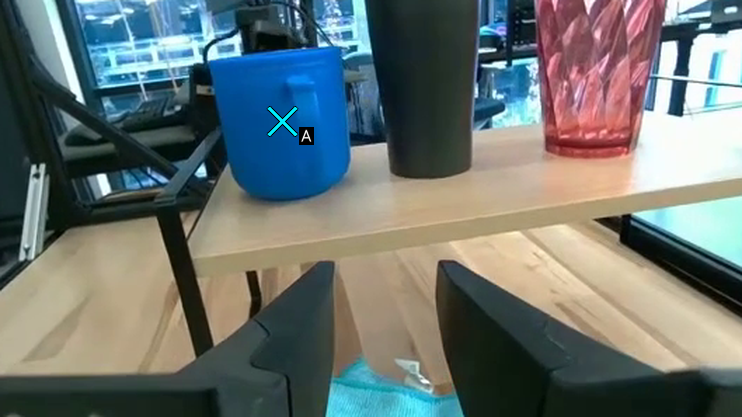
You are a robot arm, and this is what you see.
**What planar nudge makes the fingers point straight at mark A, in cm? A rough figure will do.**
5 cm left, 1 cm up.

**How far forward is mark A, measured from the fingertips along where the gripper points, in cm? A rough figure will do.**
17 cm.

